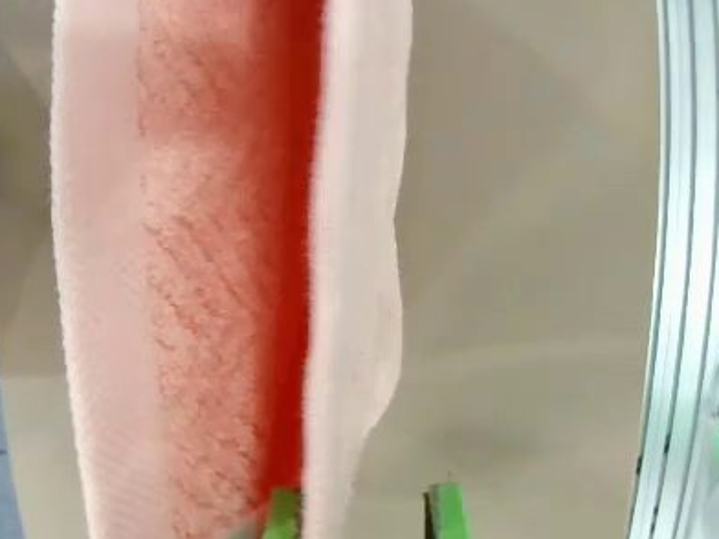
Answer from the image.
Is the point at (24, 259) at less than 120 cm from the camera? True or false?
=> True
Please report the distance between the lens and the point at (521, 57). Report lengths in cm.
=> 50.5 cm
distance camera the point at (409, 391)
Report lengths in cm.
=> 54.0 cm
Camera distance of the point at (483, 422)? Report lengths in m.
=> 0.538 m
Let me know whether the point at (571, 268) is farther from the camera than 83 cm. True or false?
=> False
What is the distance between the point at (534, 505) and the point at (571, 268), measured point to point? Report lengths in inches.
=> 8.2 in
